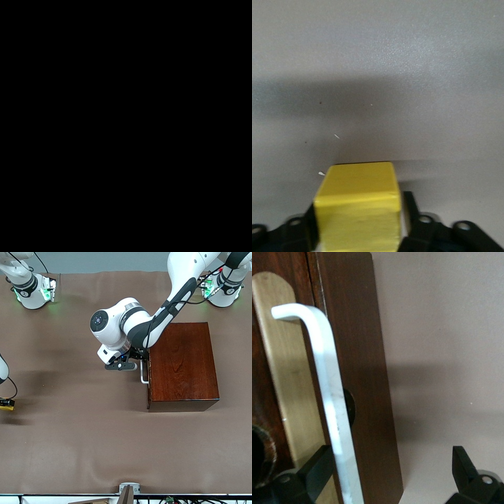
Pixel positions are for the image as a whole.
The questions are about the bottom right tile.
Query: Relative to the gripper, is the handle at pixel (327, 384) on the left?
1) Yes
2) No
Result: 1
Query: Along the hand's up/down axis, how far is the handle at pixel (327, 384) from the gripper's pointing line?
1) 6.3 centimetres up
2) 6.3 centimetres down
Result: 1
